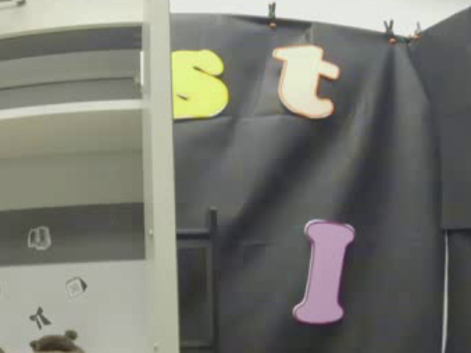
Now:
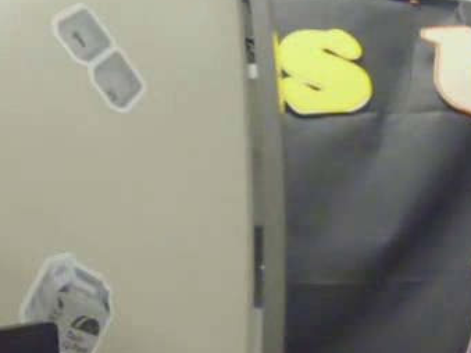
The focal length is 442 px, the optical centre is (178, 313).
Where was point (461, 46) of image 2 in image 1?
[305, 62]
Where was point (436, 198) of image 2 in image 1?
[275, 181]
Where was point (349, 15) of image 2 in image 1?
[217, 37]
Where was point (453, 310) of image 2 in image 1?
[292, 264]
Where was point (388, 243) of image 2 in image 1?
[237, 217]
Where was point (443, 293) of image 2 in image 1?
[283, 252]
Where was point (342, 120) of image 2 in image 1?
[203, 123]
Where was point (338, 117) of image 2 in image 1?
[200, 121]
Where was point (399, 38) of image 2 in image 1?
[255, 56]
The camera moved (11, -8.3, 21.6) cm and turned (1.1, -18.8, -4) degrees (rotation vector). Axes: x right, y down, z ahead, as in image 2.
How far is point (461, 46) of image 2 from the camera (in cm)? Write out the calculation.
In image 1: (305, 62)
Lens distortion: too large to triangulate
Estimated depth: about 65.0 cm
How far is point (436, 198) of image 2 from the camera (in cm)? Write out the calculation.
In image 1: (275, 181)
Lens distortion: too large to triangulate
Estimated depth: about 73.1 cm
